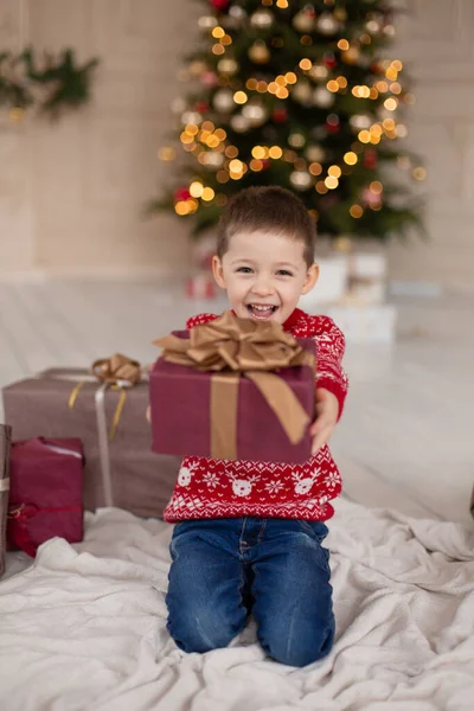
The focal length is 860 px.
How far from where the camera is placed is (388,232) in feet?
15.7

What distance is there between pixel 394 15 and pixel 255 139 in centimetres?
120

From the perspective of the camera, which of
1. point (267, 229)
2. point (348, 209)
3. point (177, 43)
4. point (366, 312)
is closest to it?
point (267, 229)

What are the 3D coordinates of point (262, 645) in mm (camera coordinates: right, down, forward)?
(40, 451, 1344)

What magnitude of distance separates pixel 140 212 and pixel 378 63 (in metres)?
1.96

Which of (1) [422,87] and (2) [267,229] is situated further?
(1) [422,87]

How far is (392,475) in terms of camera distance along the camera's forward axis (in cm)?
221

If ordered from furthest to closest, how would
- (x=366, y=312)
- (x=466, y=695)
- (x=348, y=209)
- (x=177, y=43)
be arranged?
(x=177, y=43) → (x=348, y=209) → (x=366, y=312) → (x=466, y=695)

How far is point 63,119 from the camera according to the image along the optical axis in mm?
5633

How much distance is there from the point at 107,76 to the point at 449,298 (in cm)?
262

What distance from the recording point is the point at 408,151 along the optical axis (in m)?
5.43

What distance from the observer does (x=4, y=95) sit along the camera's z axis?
535 centimetres

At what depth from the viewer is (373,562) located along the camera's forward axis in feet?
5.47

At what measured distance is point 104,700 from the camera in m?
1.18

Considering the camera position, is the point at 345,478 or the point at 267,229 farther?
the point at 345,478

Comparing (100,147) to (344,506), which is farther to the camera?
(100,147)

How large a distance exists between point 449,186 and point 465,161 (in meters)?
0.18

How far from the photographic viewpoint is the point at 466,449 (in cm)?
240

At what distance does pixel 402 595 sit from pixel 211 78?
144 inches

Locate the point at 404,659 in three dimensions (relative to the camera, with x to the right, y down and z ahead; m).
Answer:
(0.26, 0.47, 1.34)

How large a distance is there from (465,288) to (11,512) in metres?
4.40

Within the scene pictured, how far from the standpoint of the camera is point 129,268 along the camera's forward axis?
590 centimetres

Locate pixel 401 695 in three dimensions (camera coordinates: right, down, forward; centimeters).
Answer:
(23, 48, 122)
